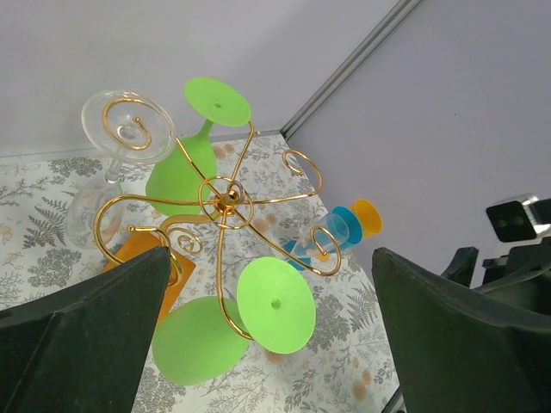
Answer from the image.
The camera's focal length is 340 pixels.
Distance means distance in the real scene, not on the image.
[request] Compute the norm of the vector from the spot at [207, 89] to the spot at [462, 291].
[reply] 33.3cm.
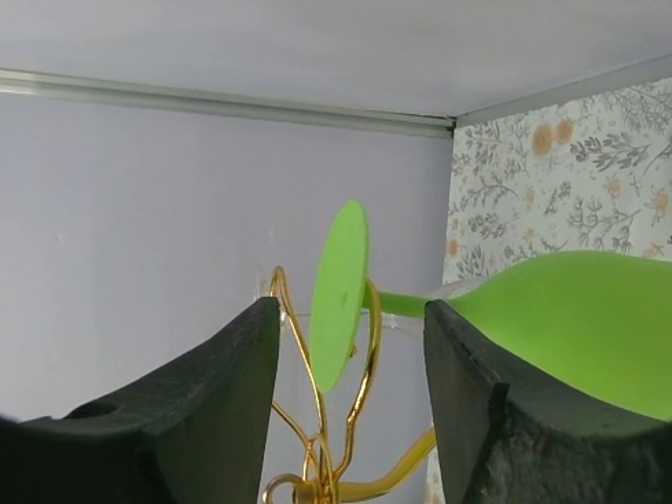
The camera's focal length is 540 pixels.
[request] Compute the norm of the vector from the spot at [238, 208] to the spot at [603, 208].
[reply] 52.7cm.
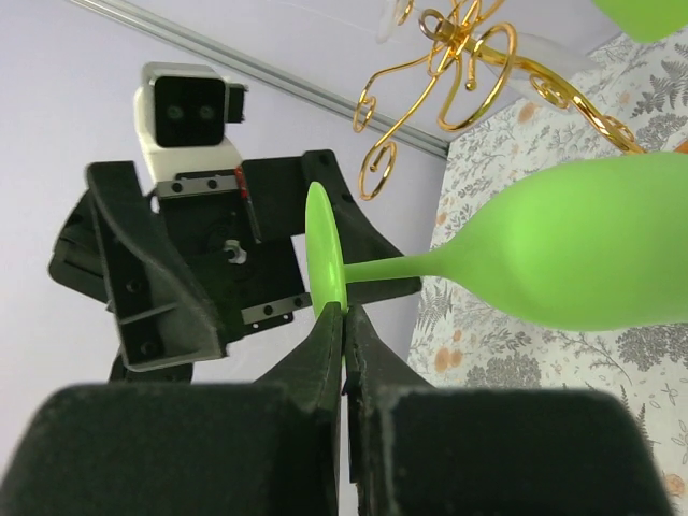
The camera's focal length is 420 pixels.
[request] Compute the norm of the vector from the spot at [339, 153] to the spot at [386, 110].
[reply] 13.9cm.
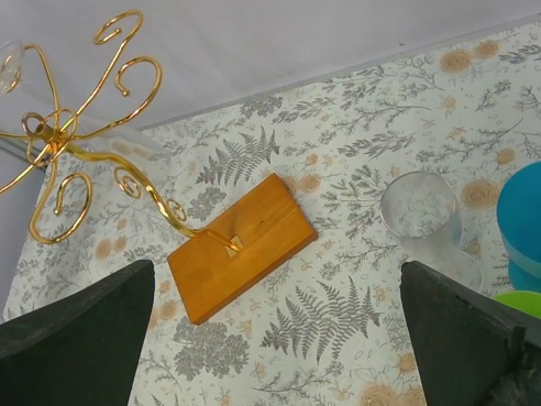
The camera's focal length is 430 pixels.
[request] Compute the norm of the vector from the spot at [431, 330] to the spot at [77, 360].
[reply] 9.0cm.
